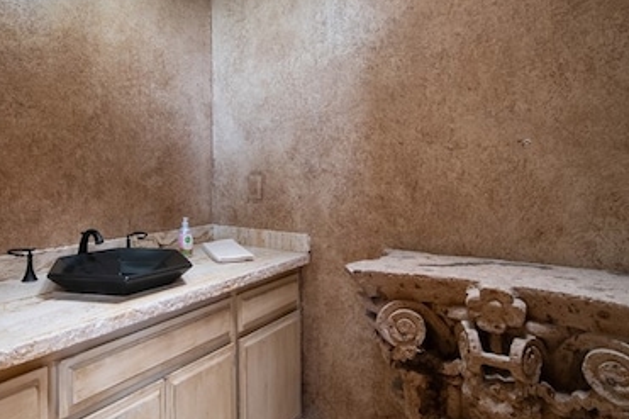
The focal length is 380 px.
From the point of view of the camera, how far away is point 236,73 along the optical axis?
2152mm

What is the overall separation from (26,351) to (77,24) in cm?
139

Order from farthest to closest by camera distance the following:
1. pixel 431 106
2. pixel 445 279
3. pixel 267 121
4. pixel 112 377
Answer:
pixel 267 121 > pixel 431 106 > pixel 445 279 > pixel 112 377

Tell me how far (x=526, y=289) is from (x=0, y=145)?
190 cm

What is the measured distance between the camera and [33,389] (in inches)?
35.8

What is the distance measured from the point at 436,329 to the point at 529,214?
1.82ft

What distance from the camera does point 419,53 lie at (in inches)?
68.9

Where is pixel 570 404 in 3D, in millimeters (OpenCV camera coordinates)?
(685, 536, 1383)

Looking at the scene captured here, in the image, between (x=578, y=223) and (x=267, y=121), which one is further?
(x=267, y=121)

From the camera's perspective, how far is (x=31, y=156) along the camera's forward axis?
1351mm

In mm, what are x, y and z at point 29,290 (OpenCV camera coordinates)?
(-1031, 300, 1225)

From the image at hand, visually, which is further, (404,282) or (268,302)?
(268,302)

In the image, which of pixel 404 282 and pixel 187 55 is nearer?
pixel 404 282

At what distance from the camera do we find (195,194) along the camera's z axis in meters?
2.18

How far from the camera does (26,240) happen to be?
4.47 ft

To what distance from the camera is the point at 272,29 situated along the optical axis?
2033 millimetres

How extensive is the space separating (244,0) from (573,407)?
2.22 meters

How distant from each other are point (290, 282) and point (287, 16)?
4.62ft

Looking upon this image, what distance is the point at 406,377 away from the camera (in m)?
1.60

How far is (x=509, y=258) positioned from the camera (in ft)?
5.62

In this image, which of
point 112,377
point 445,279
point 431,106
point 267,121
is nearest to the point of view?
point 112,377

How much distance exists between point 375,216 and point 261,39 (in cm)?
114

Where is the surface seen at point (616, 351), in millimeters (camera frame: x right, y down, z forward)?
(762, 360, 1306)
